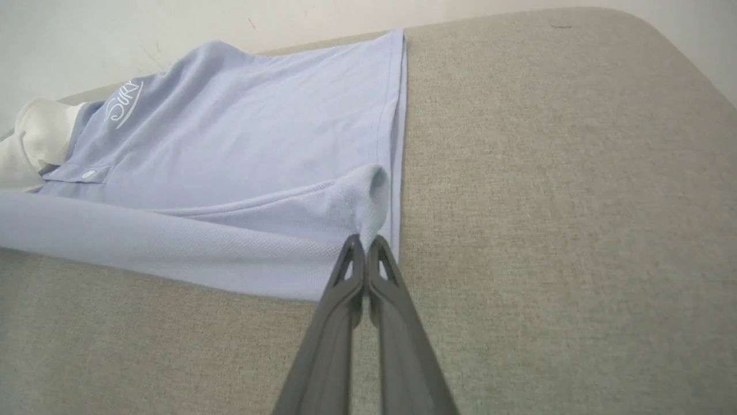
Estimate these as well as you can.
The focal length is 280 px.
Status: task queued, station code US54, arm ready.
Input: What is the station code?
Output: The station code is US54.
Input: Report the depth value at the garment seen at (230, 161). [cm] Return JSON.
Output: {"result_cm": 24.1}
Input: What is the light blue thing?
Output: It is a piece of clothing that looks like a shirt, partly folded over.
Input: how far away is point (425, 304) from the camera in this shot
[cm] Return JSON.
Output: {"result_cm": 16.0}
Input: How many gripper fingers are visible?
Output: Two gripper fingers are visible.
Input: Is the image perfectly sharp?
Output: No, it looks somewhat soft and hazy.
